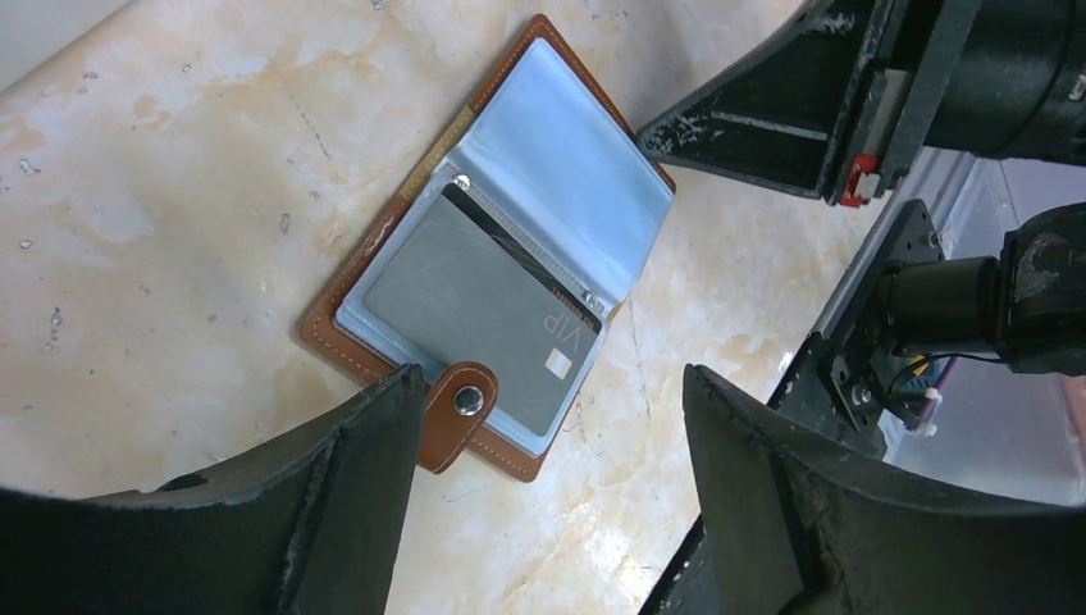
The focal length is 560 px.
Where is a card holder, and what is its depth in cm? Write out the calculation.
Pixel: (529, 201)
Opposite edges: (404, 183), (606, 332)
Size in the image = √((606 - 404)² + (332 - 183)²) = 251 px
Actual size ≈ 9.9 cm
Depth = focal length · actual size / size in the image = 560 · 9.9 / 251 = 22.1 cm
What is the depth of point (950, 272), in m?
0.350
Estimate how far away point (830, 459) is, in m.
0.085
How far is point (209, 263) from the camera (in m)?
0.157
